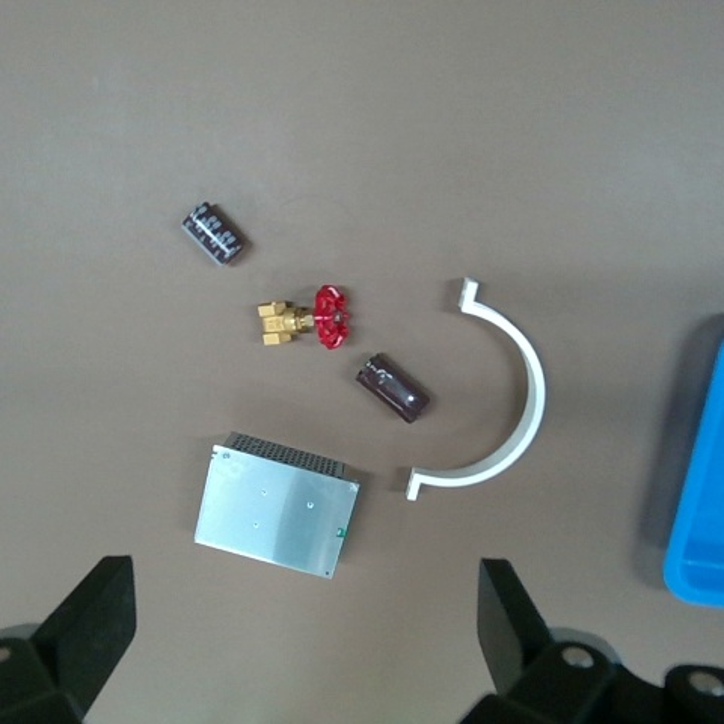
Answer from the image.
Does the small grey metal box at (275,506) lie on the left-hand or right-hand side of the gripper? left
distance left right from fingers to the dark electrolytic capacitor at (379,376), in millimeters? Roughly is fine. right 40 mm
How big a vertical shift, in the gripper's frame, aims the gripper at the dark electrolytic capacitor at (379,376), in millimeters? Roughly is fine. up 27 mm
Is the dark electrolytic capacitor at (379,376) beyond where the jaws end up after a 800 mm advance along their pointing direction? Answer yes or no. no
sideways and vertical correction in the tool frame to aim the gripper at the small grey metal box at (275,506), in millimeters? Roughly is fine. left 49 mm, down 88 mm
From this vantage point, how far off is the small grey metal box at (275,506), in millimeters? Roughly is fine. 512 mm
